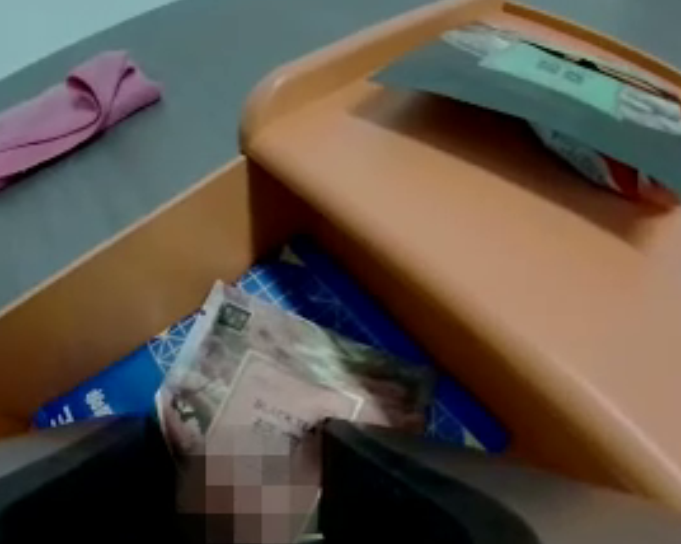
Input: Estimate how far from the lens the surface at (567,204) is. Give it in m. Leave out the unit.
Output: 0.085
Input: how far the surface at (402,479) from the surface at (323,387)
Give it in m. Leave out the unit.
Output: 0.044
Input: Looking from the camera, how much further away is the surface at (468,438) than the surface at (407,235), in m? Leave out the unit.
Output: 0.032
Input: What is the depth value of the surface at (402,479), in m? Leave out the unit.
Output: 0.070
Input: Next, the distance between the surface at (468,438) and the surface at (443,44). Give it in m. Leave out the unit.
Output: 0.117
Input: Camera distance of the surface at (443,44), in m? Leave out the unit.
Output: 0.111
